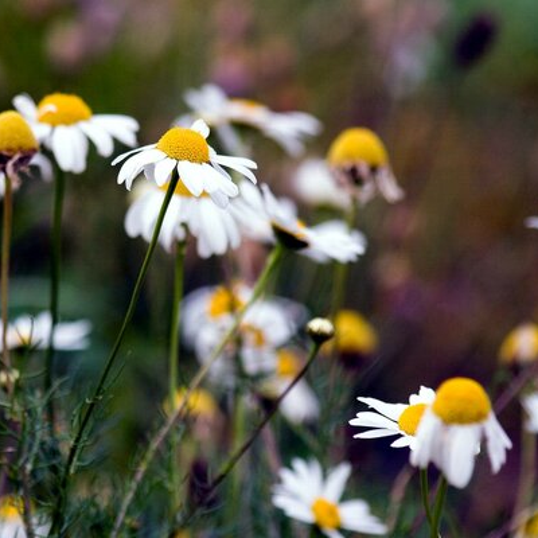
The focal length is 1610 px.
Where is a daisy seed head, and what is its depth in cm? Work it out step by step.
Location: (462, 402)
Edge pixels: (435, 398), (490, 406)
Size in the image = √((490 − 435)² + (406 − 398)²) = 56 px
Actual size ≈ 1.1 cm
Depth = focal length × actual size ÷ size in the image = 1610 × 1.1 ÷ 56 = 31.6 cm
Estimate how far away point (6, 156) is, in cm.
37.2
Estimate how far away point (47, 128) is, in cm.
40.6
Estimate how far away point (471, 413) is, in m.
0.317
